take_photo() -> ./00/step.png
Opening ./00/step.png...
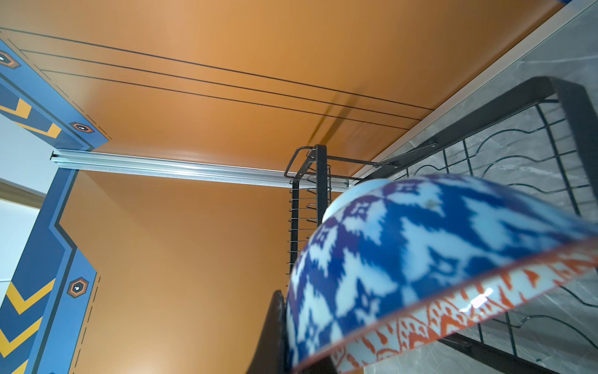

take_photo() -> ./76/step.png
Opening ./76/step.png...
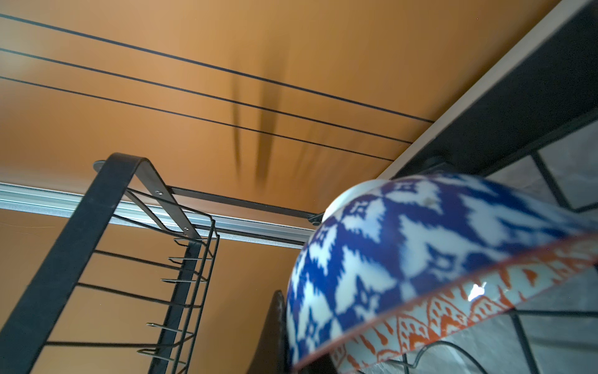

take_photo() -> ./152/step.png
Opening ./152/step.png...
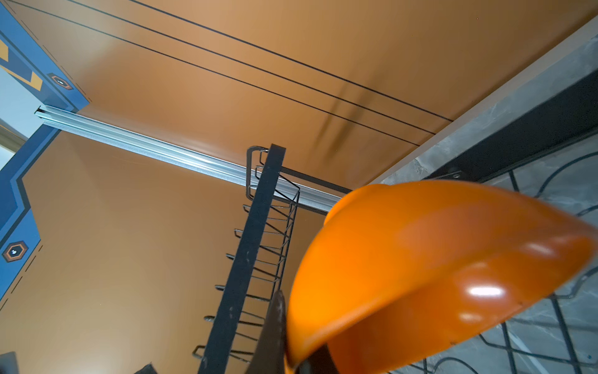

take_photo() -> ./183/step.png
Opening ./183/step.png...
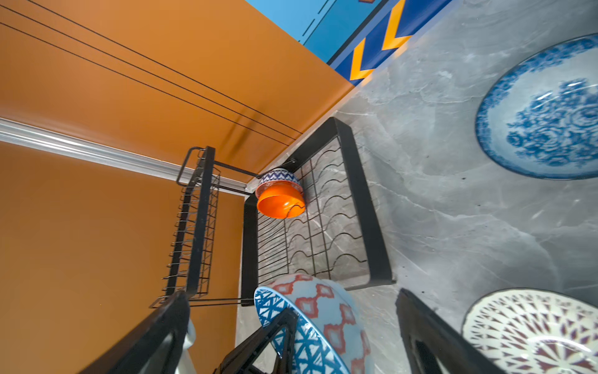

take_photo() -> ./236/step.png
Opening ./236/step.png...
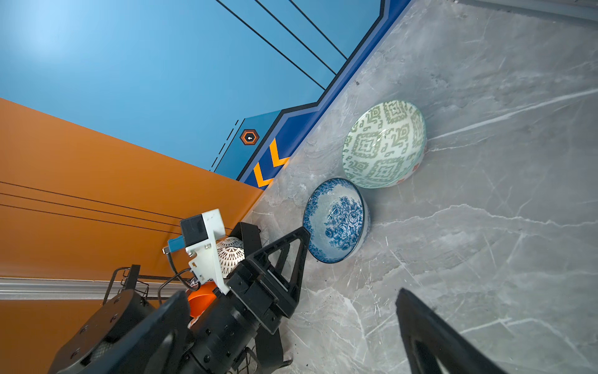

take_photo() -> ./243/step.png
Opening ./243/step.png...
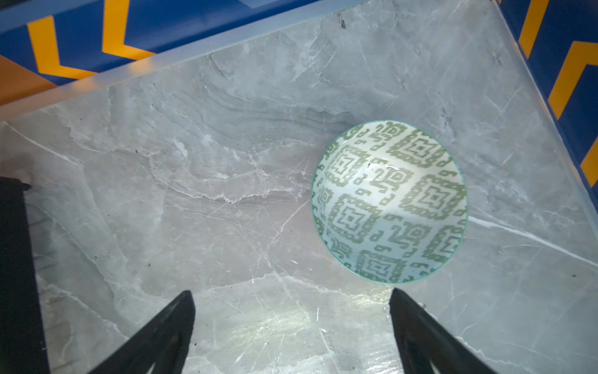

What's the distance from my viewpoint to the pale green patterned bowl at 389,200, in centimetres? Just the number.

20.9

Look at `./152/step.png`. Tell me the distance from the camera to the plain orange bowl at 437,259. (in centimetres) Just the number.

4.6

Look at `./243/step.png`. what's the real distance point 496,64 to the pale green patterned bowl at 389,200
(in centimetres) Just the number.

19.0

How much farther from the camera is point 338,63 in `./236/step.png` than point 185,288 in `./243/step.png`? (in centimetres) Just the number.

24.2

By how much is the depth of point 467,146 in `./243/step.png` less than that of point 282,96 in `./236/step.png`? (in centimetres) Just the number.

25.7

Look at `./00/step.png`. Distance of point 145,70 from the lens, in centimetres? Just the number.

37.2

